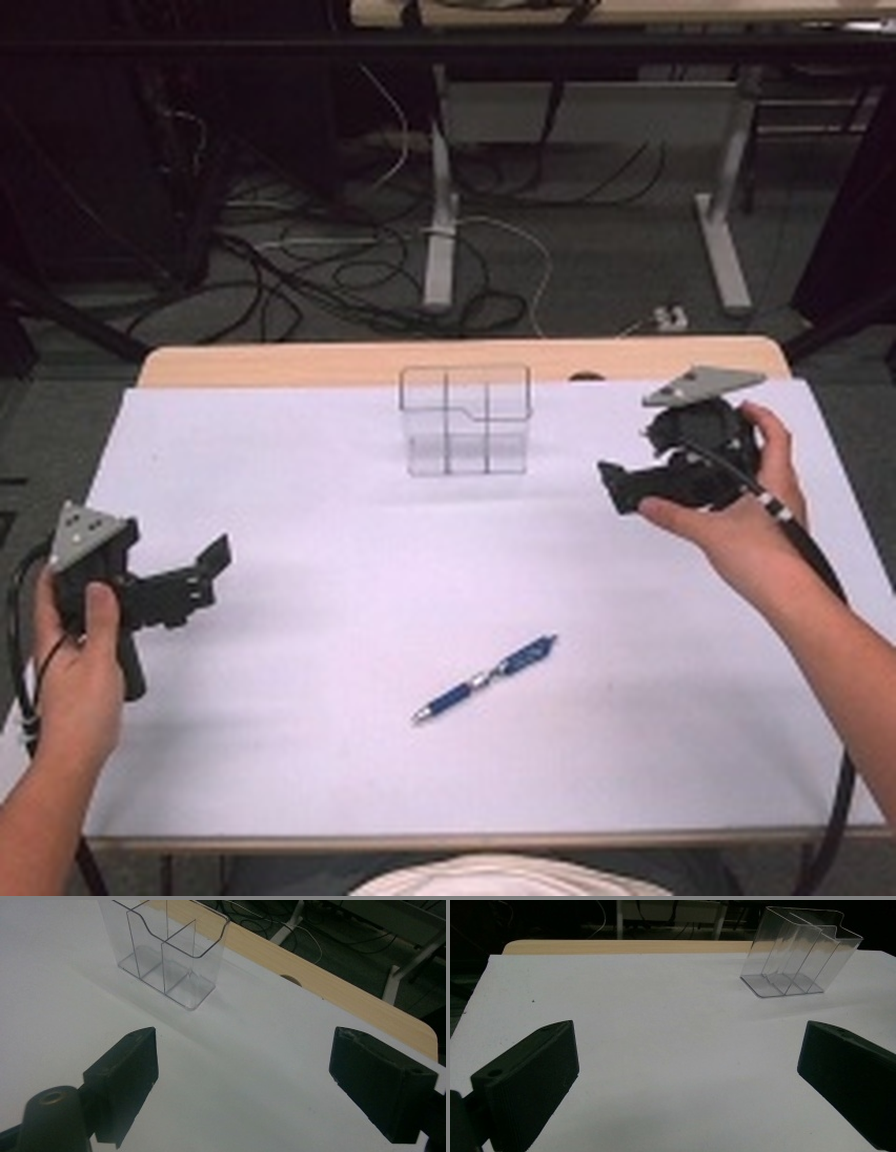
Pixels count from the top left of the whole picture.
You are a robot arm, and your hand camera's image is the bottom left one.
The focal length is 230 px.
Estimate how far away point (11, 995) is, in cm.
25.9
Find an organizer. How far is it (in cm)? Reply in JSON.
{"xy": [168, 952], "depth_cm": 23.1}
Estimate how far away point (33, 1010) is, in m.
0.253
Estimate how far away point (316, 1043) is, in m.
0.295
